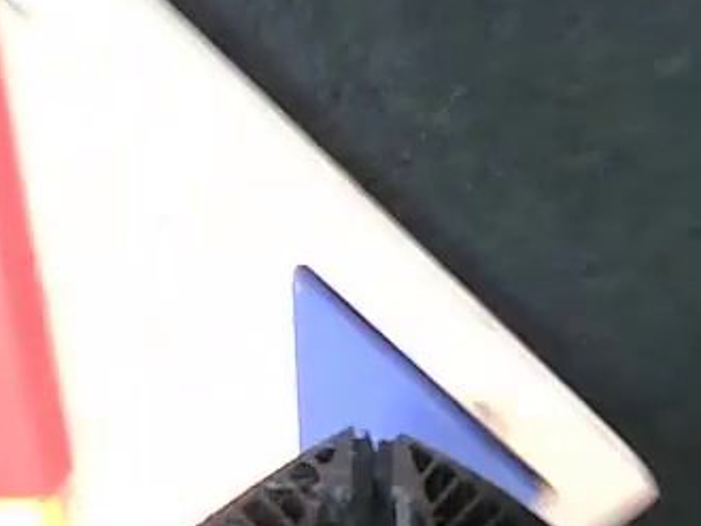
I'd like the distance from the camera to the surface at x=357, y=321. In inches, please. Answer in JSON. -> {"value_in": 5.3}
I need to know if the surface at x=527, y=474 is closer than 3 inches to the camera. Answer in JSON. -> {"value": false}
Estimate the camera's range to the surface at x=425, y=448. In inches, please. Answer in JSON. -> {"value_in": 5.1}
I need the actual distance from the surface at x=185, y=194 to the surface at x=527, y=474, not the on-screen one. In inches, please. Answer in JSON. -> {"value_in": 2.5}
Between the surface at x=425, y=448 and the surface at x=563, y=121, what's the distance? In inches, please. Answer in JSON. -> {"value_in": 1.9}
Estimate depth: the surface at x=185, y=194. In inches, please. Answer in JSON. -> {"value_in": 5.1}
